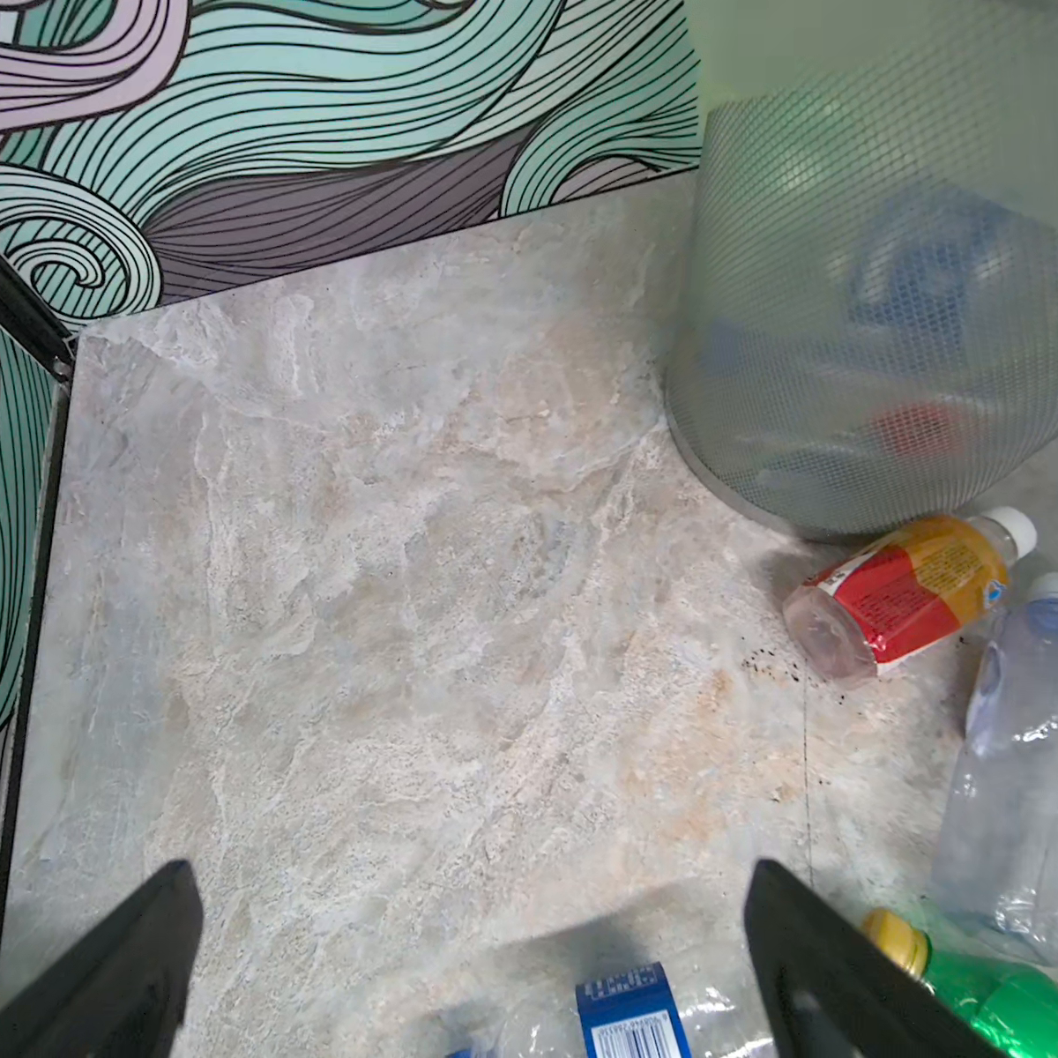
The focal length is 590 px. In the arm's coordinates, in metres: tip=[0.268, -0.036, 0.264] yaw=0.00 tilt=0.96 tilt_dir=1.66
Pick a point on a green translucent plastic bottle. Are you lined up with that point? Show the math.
Green translucent plastic bottle: at (1009, 1001)
Where the gripper would land if lowered straight down: (531, 871)
Gap right in the picture ≈ 0.197 m
Gap up in the picture ≈ -0.045 m
Picture right, in the arm's axes = (cos(yaw), sin(yaw)) = (cos(0.00), sin(0.00)) = (1.000, 0.000)
Picture up, in the arm's axes = (-sin(yaw), cos(yaw)) = (0.000, 1.000)
Move = gap right × picture right + gap up × picture up = 0.197 × (1.000, 0.000) + (-0.045) × (0.000, 1.000) = (0.197, -0.045) m
Target = tip + move = (0.268, -0.036) + (0.197, -0.045) = (0.465, -0.081) m
Distance to move = √(0.197² + (-0.045)²) = 0.202 m
Lined up (within 0.02 m)? 0.202 ≥ 0.02, so no
